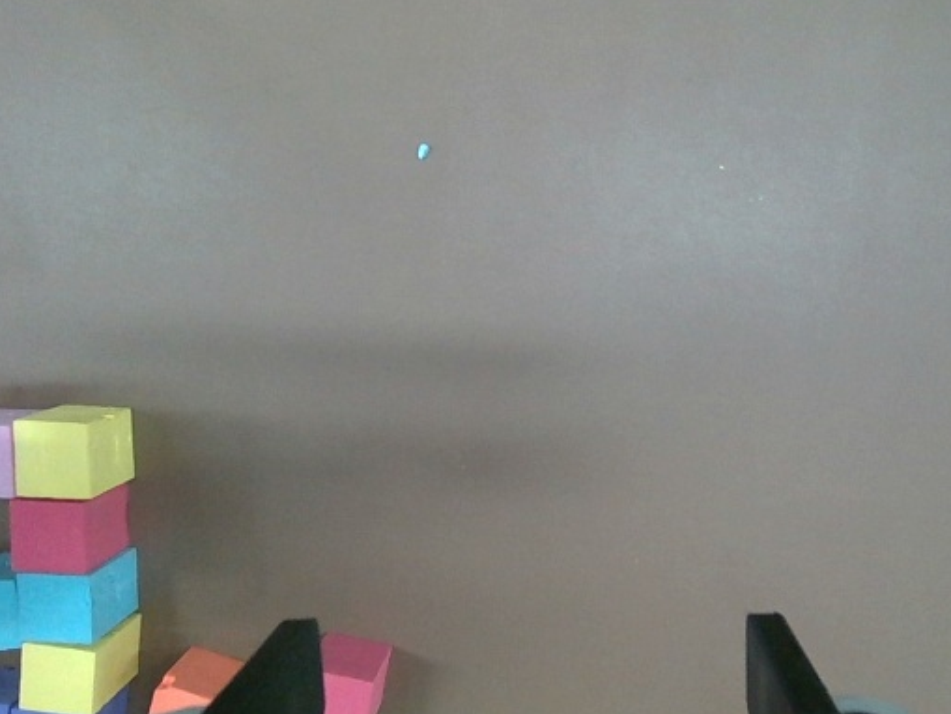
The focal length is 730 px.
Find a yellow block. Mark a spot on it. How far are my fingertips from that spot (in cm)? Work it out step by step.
Where the fingertips would meet: pixel (535, 625), depth: about 16.4 cm
Yellow block: pixel (75, 451), depth: about 56.5 cm
Forward = object depth - fingertip depth = 56.5 - 16.4 = 40.1 cm
Right of the fingertips: about -39.0 cm
Down from the fingertips: about 1.1 cm
Distance = sqrt(forward^2 + right^2 + down^2) = sqrt(40.1^2 + (-39.0)^2 + 1.1^2) = 55.9 cm
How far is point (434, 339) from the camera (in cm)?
61.1
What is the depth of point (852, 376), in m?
0.612
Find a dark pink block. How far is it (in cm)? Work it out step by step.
Location: (58, 535)
Edges: (69, 501), (71, 572)
Size in pixels = sqrt((71 - 69)^2 + (572 - 501)^2) = 71 px
True size: about 5.9 cm
Distance = focal length * true size / size in pixels = 730 * 5.9 / 71 = 60.7 cm
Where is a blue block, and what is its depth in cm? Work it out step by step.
Location: (70, 610)
Edges: (75, 576), (90, 644)
Size in pixels = sqrt((90 - 75)^2 + (644 - 576)^2) = 70 px
True size: about 5.8 cm
Distance = focal length * true size / size in pixels = 730 * 5.8 / 70 = 60.5 cm
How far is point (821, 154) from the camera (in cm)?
58.7
